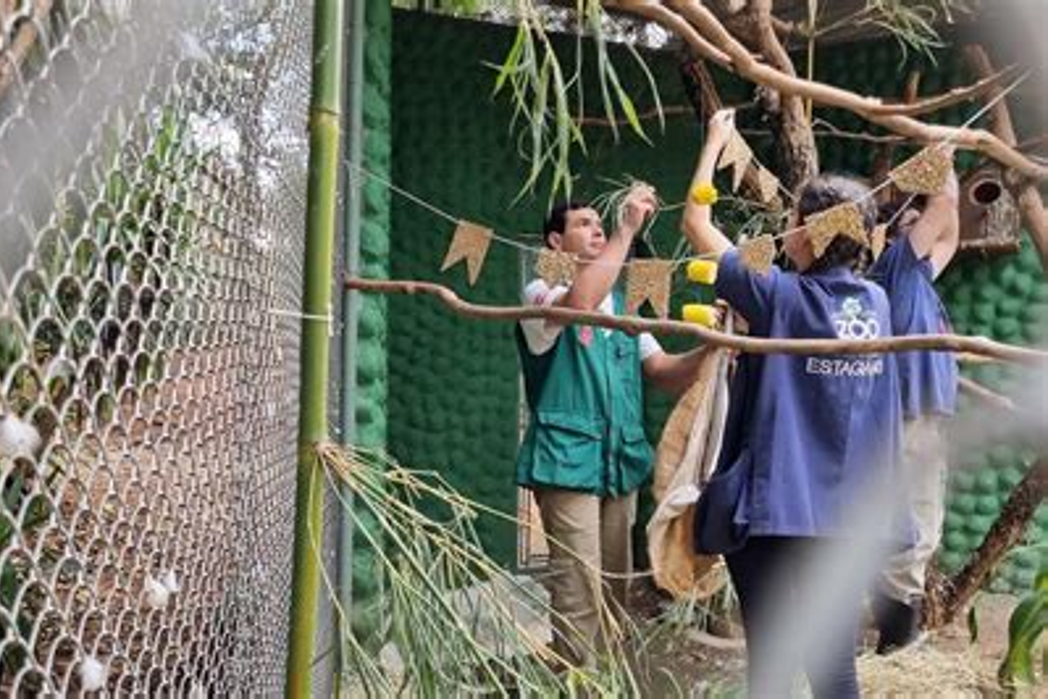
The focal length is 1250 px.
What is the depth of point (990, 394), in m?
3.720
